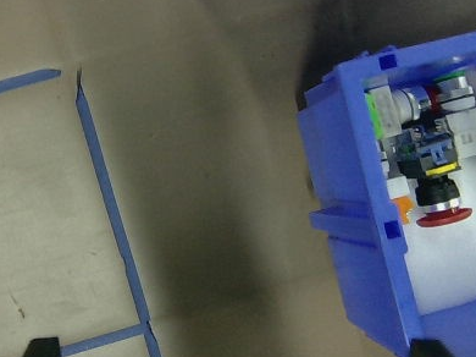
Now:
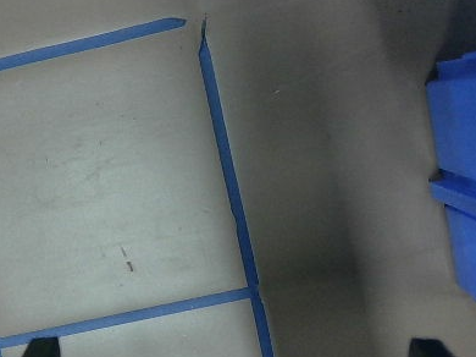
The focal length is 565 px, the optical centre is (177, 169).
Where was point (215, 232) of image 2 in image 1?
[104, 274]
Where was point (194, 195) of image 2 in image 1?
[81, 238]
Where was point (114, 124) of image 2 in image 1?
out of view
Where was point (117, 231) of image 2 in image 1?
[6, 280]
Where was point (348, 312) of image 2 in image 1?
[236, 339]
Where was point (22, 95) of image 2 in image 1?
out of view
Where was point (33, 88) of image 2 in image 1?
out of view
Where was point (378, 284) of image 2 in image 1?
[262, 310]
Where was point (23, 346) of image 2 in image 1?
out of view
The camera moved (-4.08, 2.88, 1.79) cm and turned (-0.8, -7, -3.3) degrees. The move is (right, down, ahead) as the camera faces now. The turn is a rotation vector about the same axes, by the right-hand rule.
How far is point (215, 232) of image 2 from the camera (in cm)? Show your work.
In image 1: (104, 274)
Lens distortion: small
Corrected for the turn = (104, 274) rotated by (0.8, 7, 3.3) degrees = (168, 263)
Disparity in x = 168 - 215 = -47 px
Pixels from centre = 168 - 177 = -9 px
Depth = (focal length × move right - pixels from centre × move ahead) / disparity = (565 × (-4.08) - (-9) × 1.79) / (-47) = (-2305.2 - (-16.11)) / (-47) = -2289.09 / (-47) = 48.7 cm
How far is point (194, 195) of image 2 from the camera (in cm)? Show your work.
In image 1: (81, 238)
Lens distortion: small
Corrected for the turn = (81, 238) rotated by (0.8, 7, 3.3) degrees = (147, 226)
Disparity in x = 147 - 194 = -47 px
Pixels from centre = 147 - 177 = -30 px
Depth = (focal length × move right - pixels from centre × move ahead) / disparity = (565 × (-4.08) - (-30) × 1.79) / (-47) = (-2305.2 - (-53.7)) / (-47) = -2251.5 / (-47) = 47.9 cm
